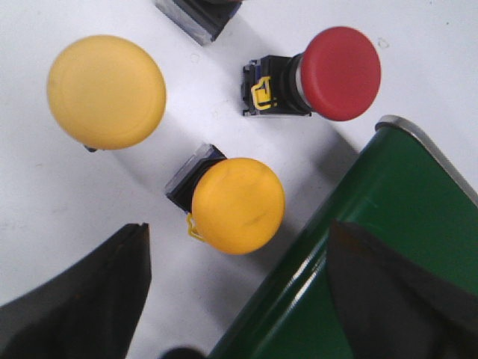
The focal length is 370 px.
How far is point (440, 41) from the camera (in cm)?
26.0
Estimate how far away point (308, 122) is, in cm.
23.2
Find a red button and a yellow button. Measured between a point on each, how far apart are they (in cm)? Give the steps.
Red button: at (340, 71), depth ≈ 15.1 cm
Yellow button: at (107, 89), depth ≈ 12.4 cm
Difference across the image ≈ 8.7 cm
Depth difference = 15.1 − 12.4 = 2.7 cm
Straight-line distance = √(difference across the image² + depth difference²) = √(8.7² + 2.7²) = 9.1 cm
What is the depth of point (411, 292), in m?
0.076
